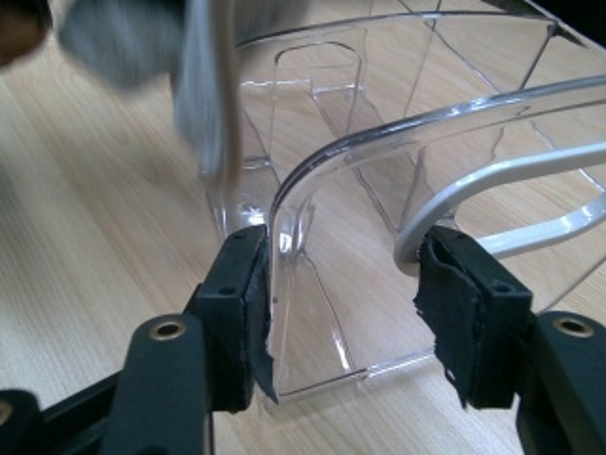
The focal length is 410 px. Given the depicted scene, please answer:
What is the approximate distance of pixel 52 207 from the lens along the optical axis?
24.2cm

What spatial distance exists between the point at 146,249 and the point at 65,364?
69mm

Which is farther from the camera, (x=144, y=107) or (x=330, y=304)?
(x=144, y=107)

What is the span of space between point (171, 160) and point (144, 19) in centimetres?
14.0

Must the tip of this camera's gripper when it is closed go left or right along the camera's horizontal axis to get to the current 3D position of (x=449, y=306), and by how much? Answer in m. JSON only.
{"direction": "right", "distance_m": 0.019}

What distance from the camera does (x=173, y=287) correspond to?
0.703 feet

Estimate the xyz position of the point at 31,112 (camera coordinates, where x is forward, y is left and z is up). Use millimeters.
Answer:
(296, 194, 82)

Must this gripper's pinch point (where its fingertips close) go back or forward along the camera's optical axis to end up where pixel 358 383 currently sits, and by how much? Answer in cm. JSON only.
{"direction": "forward", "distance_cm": 7.7}

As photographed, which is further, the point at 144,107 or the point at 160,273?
the point at 144,107

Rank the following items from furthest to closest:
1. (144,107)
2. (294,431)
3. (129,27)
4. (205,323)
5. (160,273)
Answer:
1. (144,107)
2. (160,273)
3. (294,431)
4. (129,27)
5. (205,323)

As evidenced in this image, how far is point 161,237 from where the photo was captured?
9.21 inches

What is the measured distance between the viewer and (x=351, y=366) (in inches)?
7.67

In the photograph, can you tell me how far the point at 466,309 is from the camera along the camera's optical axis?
0.08 meters

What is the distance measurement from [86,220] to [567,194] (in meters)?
0.32

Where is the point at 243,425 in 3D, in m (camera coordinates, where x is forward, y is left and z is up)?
(0.174, 0.025, -0.084)

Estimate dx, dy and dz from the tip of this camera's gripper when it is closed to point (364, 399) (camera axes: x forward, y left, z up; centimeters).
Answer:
(7.3, -1.7, -7.1)

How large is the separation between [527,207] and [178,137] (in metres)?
0.24

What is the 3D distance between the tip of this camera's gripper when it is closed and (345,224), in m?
0.14

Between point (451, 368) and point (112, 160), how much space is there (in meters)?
0.25

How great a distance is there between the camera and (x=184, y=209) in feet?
0.82

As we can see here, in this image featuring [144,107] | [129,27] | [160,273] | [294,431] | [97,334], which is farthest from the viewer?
[144,107]

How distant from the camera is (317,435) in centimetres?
17.4

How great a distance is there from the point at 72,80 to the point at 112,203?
145 mm

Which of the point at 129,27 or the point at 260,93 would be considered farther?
the point at 260,93

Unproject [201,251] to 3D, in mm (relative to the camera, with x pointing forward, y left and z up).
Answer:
(230, 56, -13)

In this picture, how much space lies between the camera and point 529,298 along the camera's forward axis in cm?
7.0

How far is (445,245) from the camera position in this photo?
9.0 centimetres
